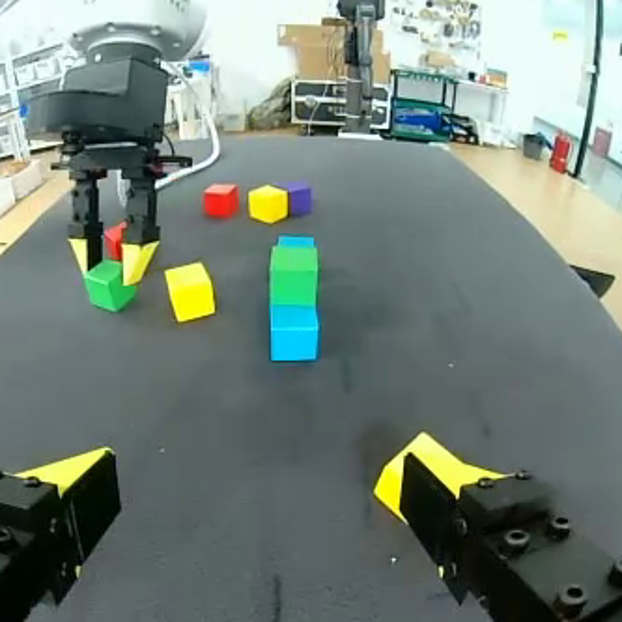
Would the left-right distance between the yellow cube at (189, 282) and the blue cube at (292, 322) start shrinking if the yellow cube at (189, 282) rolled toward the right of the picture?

Yes.

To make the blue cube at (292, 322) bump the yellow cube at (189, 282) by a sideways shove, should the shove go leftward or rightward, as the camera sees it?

Leftward.

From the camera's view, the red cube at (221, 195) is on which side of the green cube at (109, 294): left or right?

Right.

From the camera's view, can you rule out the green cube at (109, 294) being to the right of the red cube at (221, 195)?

Yes.

